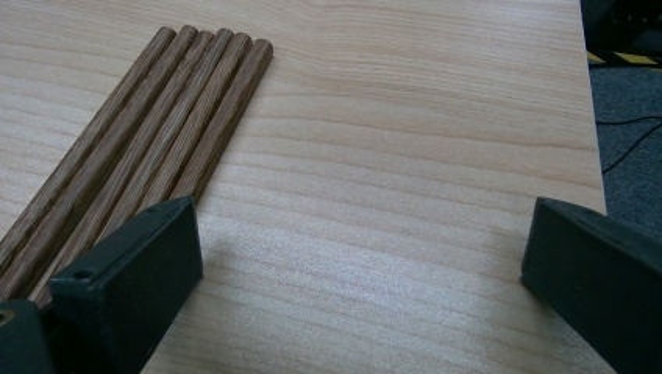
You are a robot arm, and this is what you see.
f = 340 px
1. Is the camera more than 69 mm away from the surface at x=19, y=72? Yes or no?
yes
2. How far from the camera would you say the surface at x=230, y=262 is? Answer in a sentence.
The z-distance from the camera to the surface at x=230, y=262 is 9.9 cm.
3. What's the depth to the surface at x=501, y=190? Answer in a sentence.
Looking through the camera, the surface at x=501, y=190 is about 10.9 cm away.
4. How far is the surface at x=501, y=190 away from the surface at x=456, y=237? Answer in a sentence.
The 3D distance between the surface at x=501, y=190 and the surface at x=456, y=237 comes to 2.3 cm.
